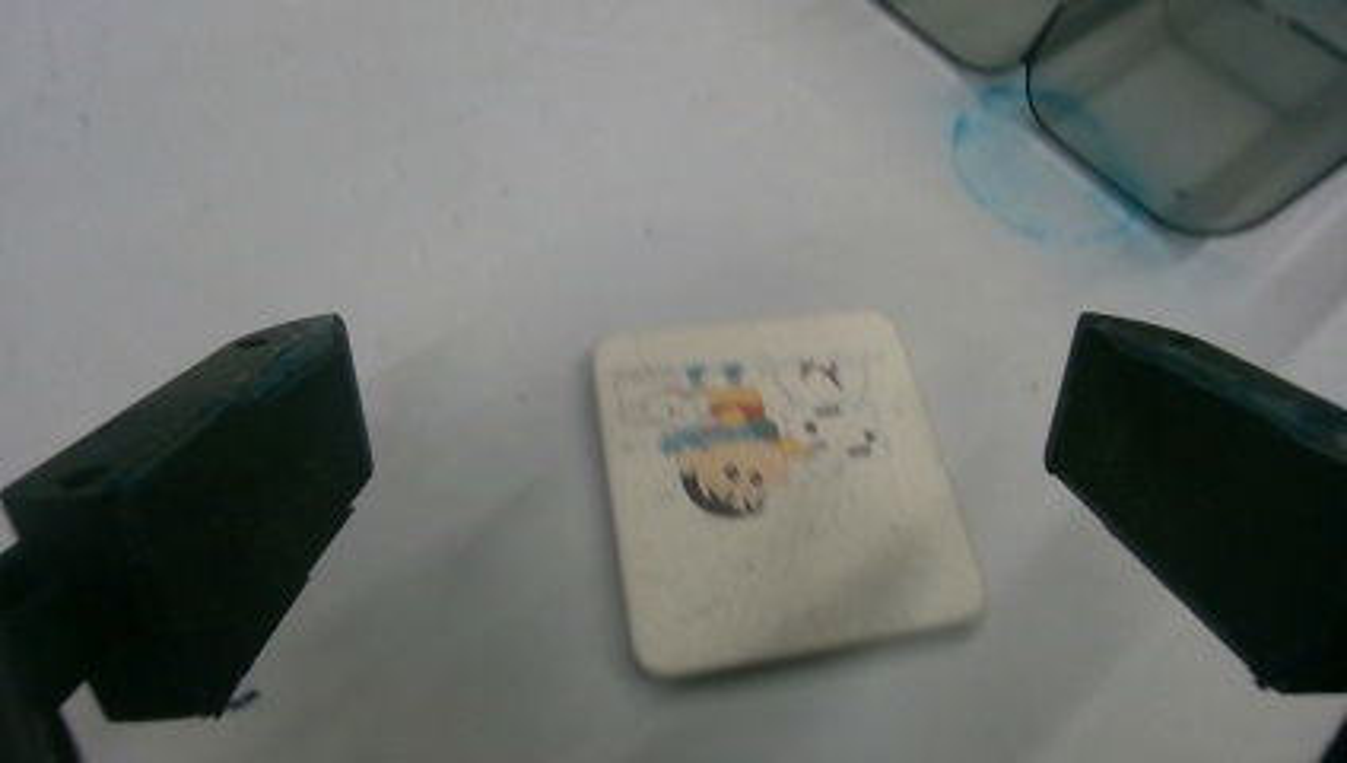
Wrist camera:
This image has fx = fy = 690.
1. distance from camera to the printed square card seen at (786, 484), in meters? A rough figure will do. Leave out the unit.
0.12
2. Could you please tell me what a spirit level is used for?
A spirit level is used to check whether a surface is perfectly horizontal or vertical.
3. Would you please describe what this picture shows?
A pale card with rounded corners and a cartoon figure printed on it lies on a white surface between dark gripper jaws, with clear grey-tinted containers at the top right.
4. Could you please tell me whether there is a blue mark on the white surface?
Yes, there is.
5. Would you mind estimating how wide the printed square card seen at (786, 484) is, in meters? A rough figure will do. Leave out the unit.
0.06
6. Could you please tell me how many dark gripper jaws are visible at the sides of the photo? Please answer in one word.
Two
